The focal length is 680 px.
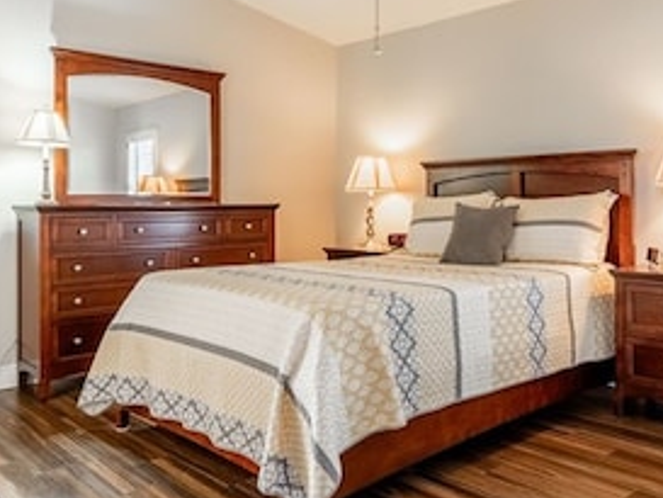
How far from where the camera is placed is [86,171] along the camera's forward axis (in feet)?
15.6

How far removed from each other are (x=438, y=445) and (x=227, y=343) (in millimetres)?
941

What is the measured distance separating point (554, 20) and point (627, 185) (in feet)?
4.06

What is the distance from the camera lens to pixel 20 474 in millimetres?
3097

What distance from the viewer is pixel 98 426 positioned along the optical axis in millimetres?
3699

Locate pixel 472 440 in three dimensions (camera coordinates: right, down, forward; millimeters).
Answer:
(693, 910, 3233)

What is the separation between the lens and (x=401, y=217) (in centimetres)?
550

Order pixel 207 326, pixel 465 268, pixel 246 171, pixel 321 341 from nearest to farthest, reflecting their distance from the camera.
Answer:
pixel 321 341 → pixel 207 326 → pixel 465 268 → pixel 246 171

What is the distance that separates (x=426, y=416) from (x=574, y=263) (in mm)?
1454

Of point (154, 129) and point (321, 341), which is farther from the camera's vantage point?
point (154, 129)

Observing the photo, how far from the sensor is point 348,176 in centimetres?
600

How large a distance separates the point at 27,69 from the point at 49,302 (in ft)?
4.89

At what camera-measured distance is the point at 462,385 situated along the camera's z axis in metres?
2.80

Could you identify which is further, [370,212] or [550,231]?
[370,212]

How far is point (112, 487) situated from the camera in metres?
2.90

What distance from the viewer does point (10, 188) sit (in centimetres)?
457

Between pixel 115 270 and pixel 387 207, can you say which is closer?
pixel 115 270

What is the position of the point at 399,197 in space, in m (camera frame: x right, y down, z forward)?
(0.59, -0.43, 5.52)

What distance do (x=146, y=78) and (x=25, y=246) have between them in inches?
54.1

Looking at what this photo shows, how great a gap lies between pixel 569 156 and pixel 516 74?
2.62 ft

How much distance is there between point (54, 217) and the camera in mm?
4217

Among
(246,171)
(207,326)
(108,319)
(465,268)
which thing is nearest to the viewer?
(207,326)

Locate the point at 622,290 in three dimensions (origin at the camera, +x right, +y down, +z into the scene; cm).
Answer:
(153, 21, 335)
